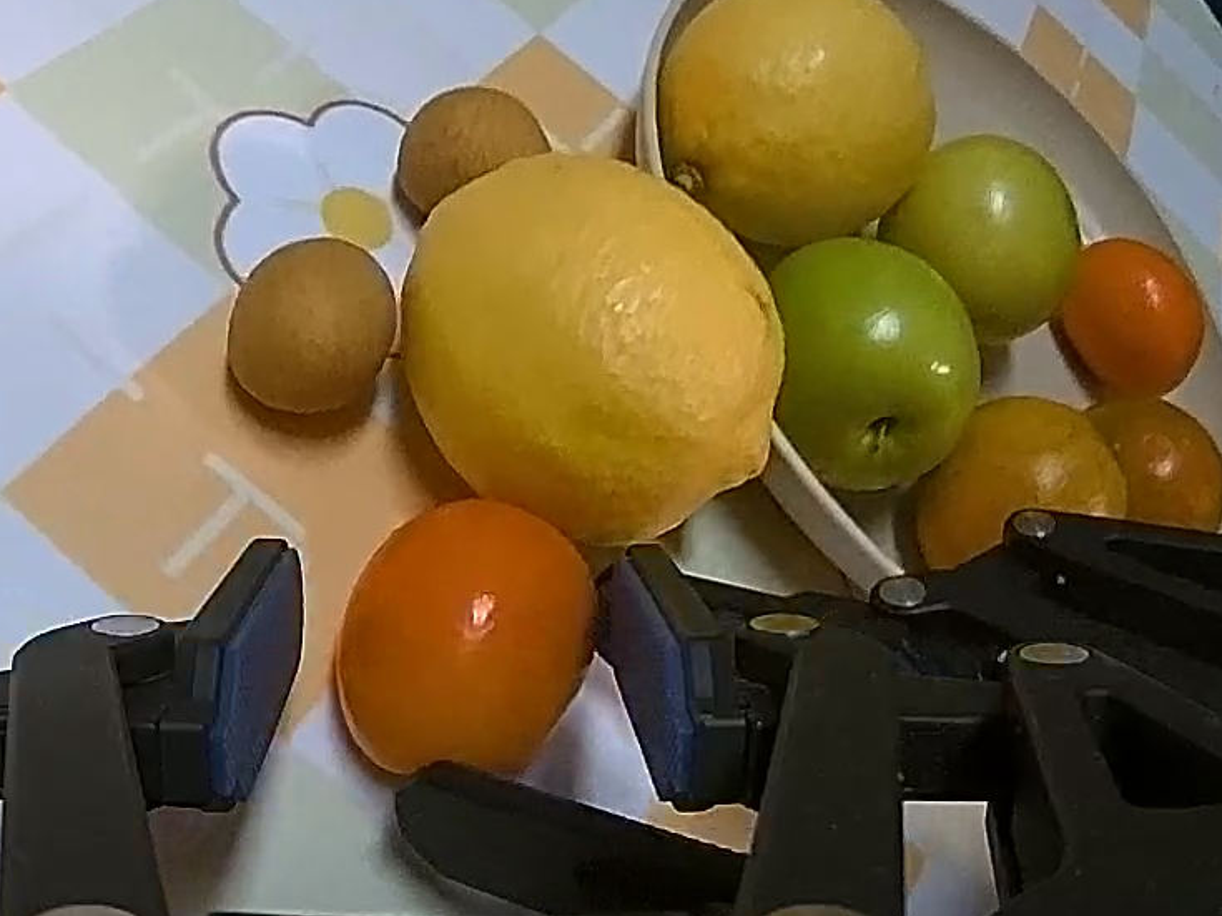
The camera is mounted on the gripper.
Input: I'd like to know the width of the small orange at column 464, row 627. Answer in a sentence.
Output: I'd estimate 3.4 cm.
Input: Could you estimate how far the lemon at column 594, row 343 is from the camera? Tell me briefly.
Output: Looks like 17.0 cm.
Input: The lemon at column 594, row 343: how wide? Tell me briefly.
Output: About 5.3 cm, judging by the image.
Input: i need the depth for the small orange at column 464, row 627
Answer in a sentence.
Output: It's about 16.0 cm away.
